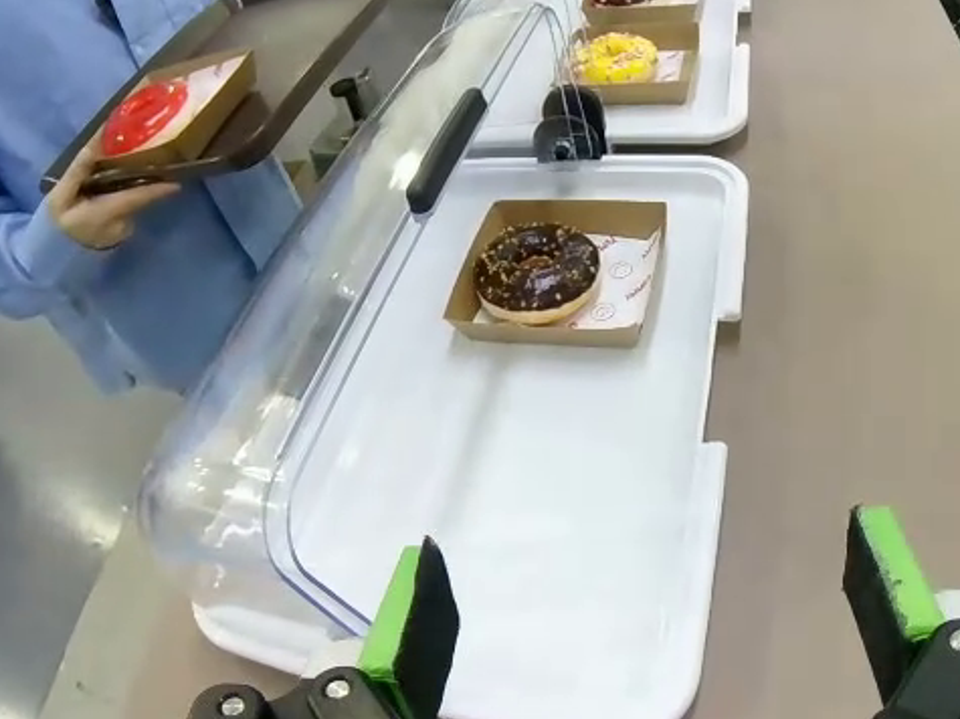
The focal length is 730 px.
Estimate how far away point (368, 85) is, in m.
1.68
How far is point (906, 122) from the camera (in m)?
0.64
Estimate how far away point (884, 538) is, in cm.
11.6
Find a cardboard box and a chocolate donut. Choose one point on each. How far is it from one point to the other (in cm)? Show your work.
Cardboard box: pixel (633, 219), depth ≈ 56.2 cm
Chocolate donut: pixel (538, 269), depth ≈ 51.2 cm
Difference across the image ≈ 8.3 cm
Depth difference = 56.2 - 51.2 = 5.0 cm
Total distance = sqrt(difference across the image^2 + depth difference^2) = sqrt(8.3^2 + 5.0^2) = 9.7 cm
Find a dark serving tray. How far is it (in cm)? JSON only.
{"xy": [302, 17], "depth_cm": 61.9}
